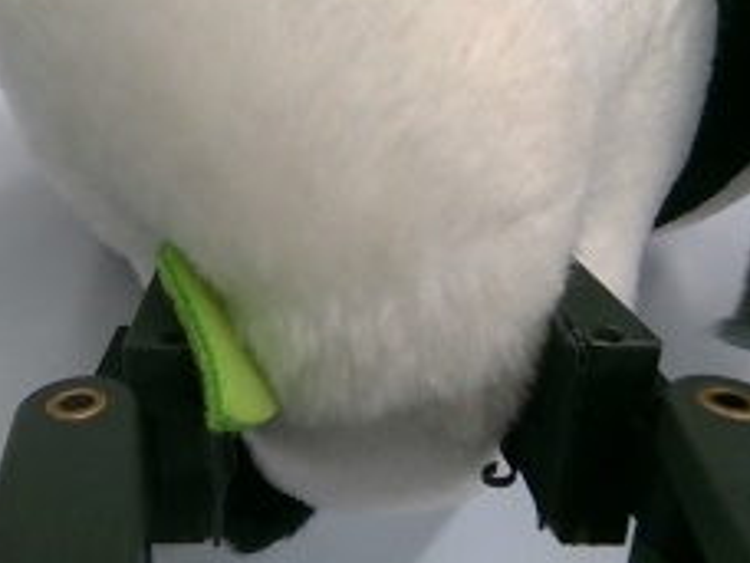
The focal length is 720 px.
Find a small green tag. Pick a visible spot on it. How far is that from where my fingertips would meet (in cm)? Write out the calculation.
Where the fingertips would meet: pixel (357, 294), depth ≈ 11.4 cm
Small green tag: pixel (241, 403), depth ≈ 7.5 cm
Ahead = object depth − fingertip depth = 7.5 − 11.4 = -3.9 cm
Right of the fingertips ≈ -1.5 cm
Down from the fingertips ≈ 0.9 cm
Total distance = √(ahead² + right² + down²) = √((-3.9)² + (-1.5)² + 0.9²) = 4.3 cm
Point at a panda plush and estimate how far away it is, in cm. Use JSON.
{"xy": [360, 60], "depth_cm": 6.9}
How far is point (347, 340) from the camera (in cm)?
7.7
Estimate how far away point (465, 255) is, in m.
0.07
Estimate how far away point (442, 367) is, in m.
0.08
